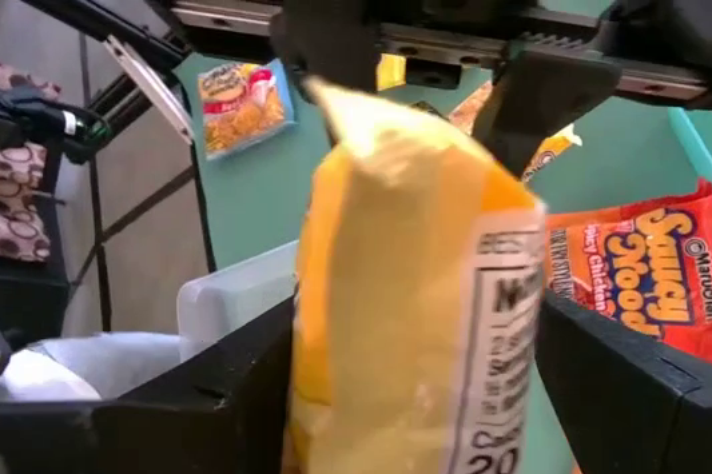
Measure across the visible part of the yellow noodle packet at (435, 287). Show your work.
Actual size: about 3.8 cm
Opposite edges: (300, 278), (540, 294)
Size in the image = sqrt((540 - 300)^2 + (294 - 278)^2) = 241 px
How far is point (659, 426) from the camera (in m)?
0.06
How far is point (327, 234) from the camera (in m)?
0.06
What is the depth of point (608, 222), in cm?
29.8
